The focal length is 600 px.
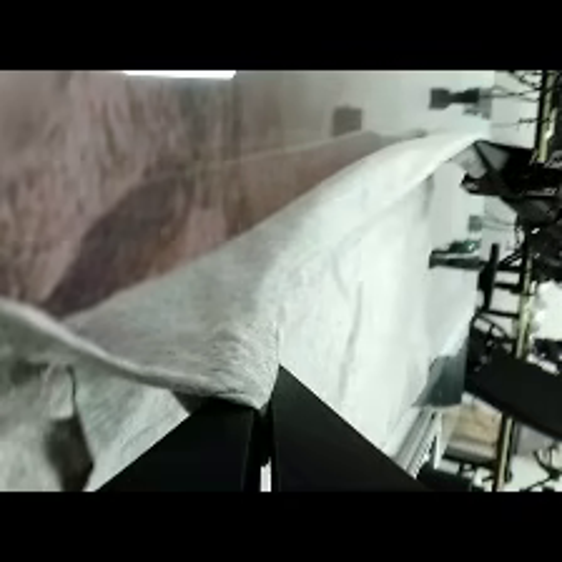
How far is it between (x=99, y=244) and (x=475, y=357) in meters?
1.849

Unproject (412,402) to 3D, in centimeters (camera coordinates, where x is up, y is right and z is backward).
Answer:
(-14.7, 19.8, -79.1)

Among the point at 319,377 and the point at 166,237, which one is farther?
the point at 319,377

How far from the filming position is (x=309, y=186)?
0.400m

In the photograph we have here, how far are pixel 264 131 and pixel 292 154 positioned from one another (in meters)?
0.039

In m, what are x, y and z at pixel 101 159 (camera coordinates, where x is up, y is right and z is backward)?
(0.050, -0.060, -0.227)

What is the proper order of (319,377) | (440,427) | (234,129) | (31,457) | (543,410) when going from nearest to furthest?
(31,457)
(234,129)
(319,377)
(440,427)
(543,410)

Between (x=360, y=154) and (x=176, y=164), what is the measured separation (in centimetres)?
24.0

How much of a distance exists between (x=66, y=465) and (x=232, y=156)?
167 mm

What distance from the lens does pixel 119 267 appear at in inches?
9.64

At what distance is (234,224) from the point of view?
32.1 cm

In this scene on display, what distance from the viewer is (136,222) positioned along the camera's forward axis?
0.250 m

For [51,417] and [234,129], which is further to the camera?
[234,129]

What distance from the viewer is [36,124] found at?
7.81 inches

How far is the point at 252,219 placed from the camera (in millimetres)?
336

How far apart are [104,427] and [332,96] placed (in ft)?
0.901

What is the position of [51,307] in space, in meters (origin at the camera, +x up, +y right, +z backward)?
(-0.006, -0.075, -0.216)

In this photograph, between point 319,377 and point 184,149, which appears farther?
point 319,377

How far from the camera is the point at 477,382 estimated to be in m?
1.863

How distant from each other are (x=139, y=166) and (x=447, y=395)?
2.906 feet

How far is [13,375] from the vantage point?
8.01 inches

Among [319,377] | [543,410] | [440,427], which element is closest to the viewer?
[319,377]

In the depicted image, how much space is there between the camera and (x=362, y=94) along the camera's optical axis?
46.3cm
